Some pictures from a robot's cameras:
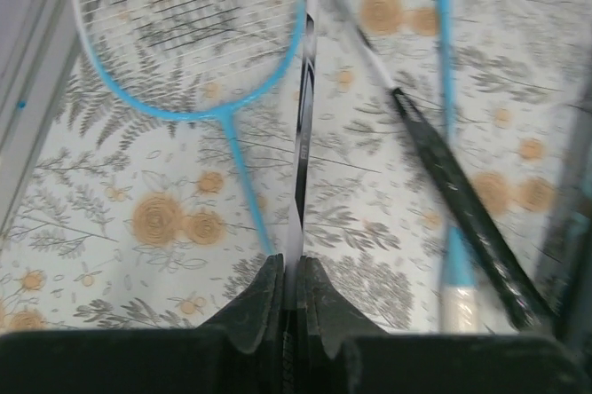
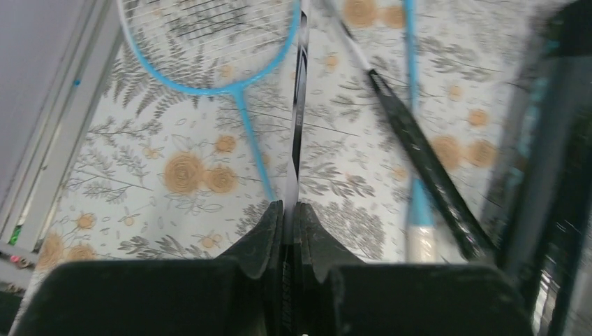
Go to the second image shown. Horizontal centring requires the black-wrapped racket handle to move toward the left.
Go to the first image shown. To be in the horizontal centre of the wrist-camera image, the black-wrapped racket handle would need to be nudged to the left.
